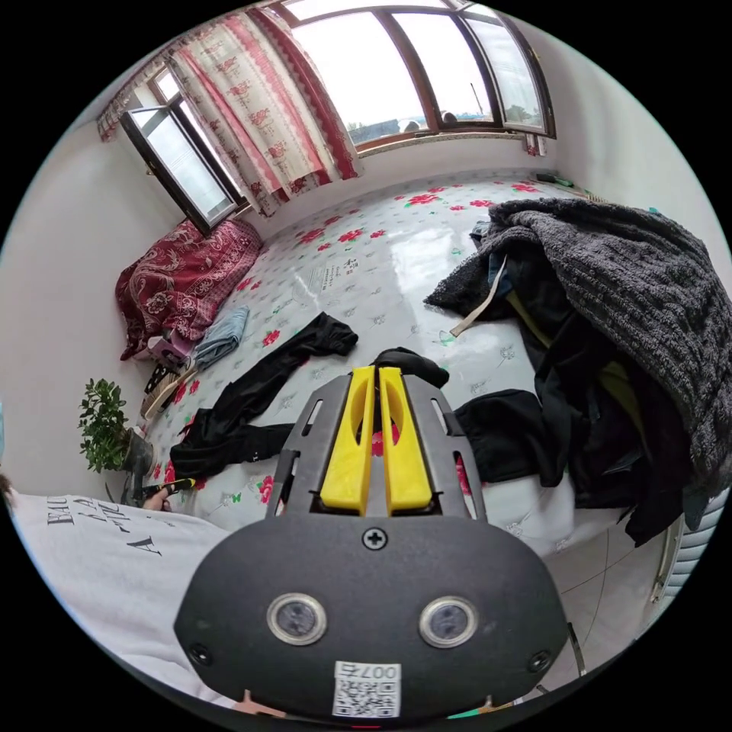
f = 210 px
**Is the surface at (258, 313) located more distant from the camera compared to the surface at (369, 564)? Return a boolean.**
true

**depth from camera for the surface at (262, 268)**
approx. 122.8 centimeters

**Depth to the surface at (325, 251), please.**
approx. 101.4 centimeters

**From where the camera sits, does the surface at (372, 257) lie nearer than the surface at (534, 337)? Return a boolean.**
false

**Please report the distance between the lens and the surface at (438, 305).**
approx. 56.3 centimeters

